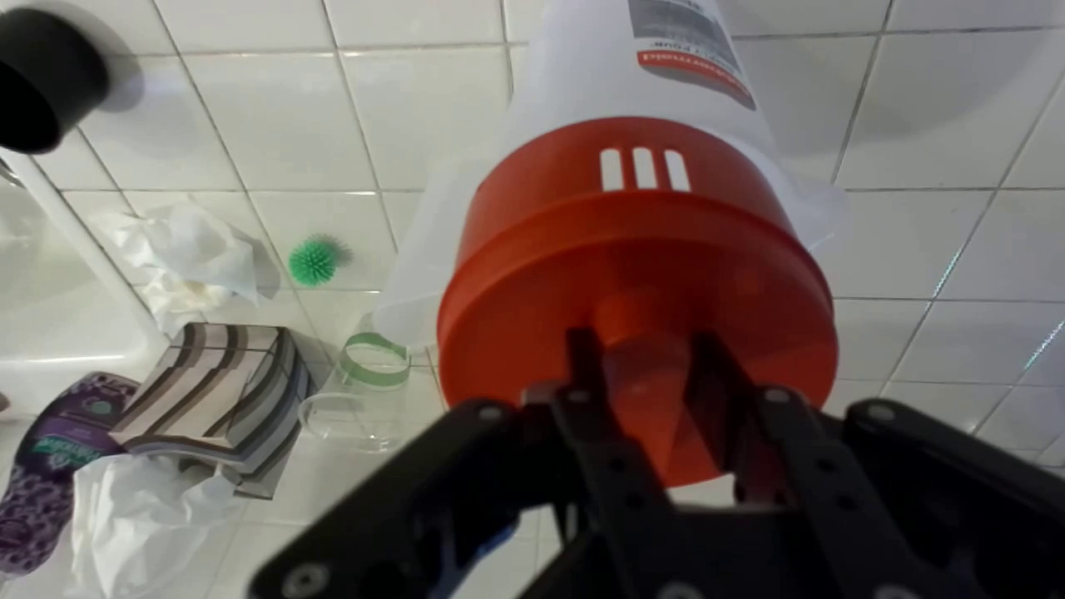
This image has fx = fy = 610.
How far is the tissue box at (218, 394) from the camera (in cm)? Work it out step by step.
Real size ≈ 13.4 cm
Edge pixels: (196, 456), (245, 325)
Size in pixels = sqrt((245 - 196)^2 + (456 - 325)^2) = 140 px
Depth = focal length * real size / size in pixels = 610 * 13.4 / 140 = 58.4 cm
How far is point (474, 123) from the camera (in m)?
0.429
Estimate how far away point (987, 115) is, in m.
0.390
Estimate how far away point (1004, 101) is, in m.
0.384
